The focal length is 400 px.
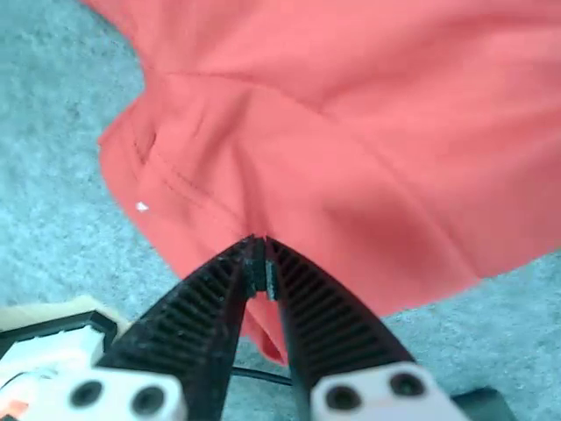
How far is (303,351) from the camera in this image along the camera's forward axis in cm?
8.7

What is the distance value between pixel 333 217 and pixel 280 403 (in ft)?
0.406

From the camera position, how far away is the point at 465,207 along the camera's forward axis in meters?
0.155

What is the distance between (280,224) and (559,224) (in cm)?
11.0

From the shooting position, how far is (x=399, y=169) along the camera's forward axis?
14.9 cm

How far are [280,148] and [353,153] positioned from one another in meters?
0.028

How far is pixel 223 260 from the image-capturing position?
0.117 metres

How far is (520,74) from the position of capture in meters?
0.133

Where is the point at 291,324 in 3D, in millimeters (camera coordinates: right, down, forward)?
(4, 29, 96)

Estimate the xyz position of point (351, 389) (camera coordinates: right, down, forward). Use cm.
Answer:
(1.4, 3.5, 7.5)

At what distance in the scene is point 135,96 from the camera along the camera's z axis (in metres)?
0.145

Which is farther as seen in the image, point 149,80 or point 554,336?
point 554,336

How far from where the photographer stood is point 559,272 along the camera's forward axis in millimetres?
170

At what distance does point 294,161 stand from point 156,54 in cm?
6.1

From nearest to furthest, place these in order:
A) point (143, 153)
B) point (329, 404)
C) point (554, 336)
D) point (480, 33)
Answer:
point (329, 404)
point (480, 33)
point (143, 153)
point (554, 336)

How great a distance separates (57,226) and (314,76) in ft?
0.415

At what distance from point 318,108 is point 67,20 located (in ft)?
0.296

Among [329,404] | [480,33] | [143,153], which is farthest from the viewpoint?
[143,153]

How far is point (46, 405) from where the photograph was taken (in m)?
0.072

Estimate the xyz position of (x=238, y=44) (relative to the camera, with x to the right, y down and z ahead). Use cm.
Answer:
(-1.2, -5.3, 13.3)

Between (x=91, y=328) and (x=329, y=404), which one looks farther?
(x=91, y=328)

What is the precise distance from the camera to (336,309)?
9.7 centimetres

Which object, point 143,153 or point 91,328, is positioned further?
point 91,328
